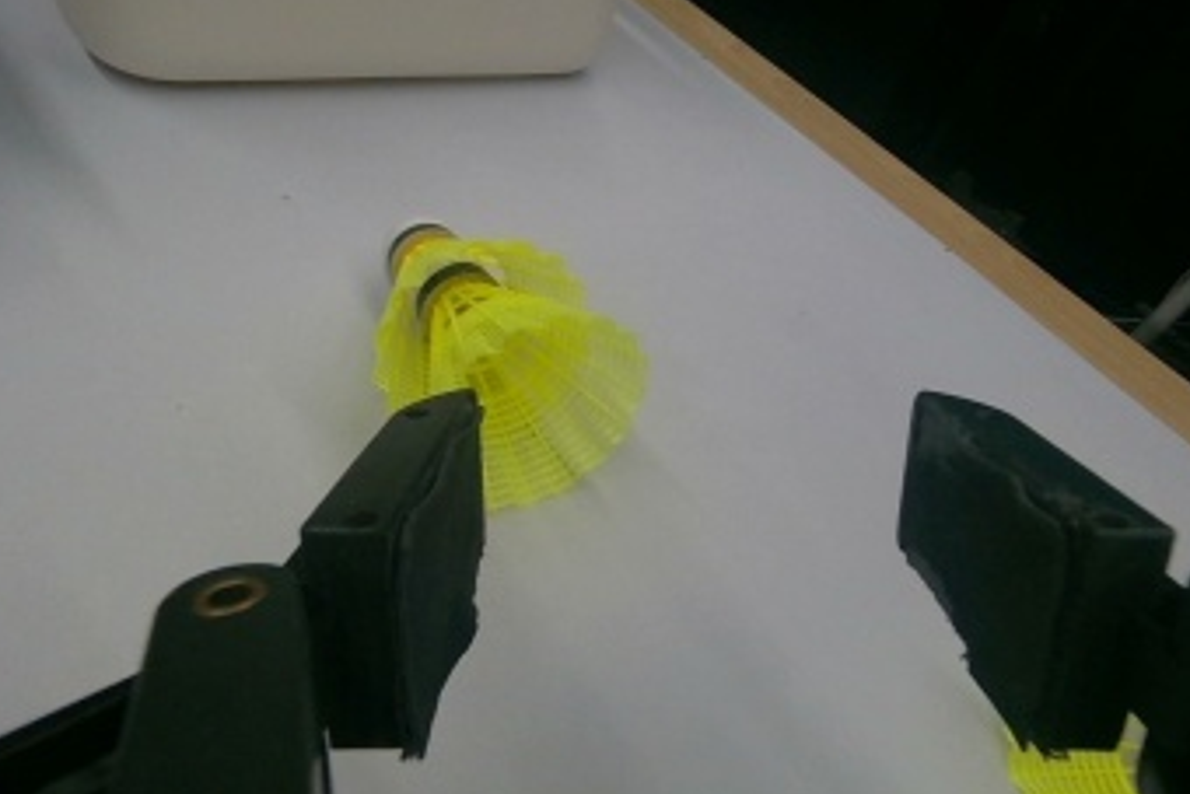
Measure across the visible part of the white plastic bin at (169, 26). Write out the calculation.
True size ≈ 22.8 cm
Edge pixels: (71, 27), (607, 27)
Size in pixels = 607 - 71 = 536 px
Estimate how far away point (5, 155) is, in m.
0.255
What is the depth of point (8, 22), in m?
0.302
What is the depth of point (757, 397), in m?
0.282
